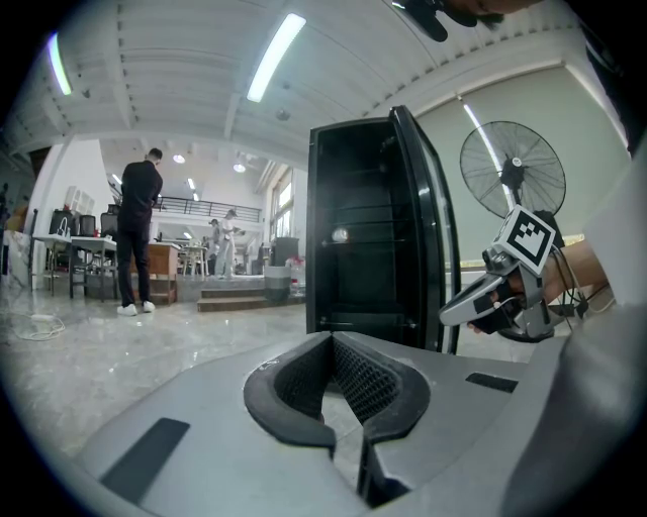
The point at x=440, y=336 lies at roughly 334 mm from the camera.
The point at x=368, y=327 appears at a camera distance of 566 mm.
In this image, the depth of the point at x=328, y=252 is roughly 590 mm.
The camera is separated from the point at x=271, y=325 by 1195 mm.
